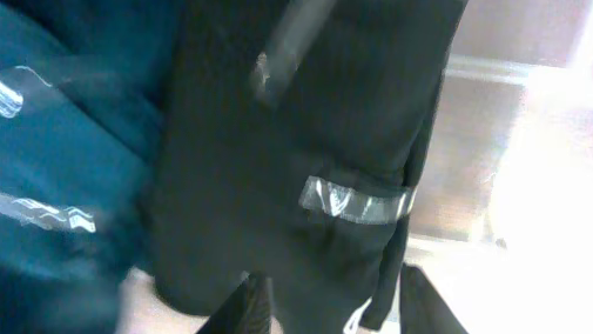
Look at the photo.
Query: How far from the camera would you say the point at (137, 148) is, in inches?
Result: 7.3 in, roughly.
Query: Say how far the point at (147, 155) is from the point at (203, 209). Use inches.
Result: Roughly 1.5 in in a straight line.
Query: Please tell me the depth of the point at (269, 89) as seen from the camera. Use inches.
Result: About 6.4 in.
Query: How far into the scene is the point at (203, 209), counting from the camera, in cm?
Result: Roughly 18.2 cm from the viewpoint.
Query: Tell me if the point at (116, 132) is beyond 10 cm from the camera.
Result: yes
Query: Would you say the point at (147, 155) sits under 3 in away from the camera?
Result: no
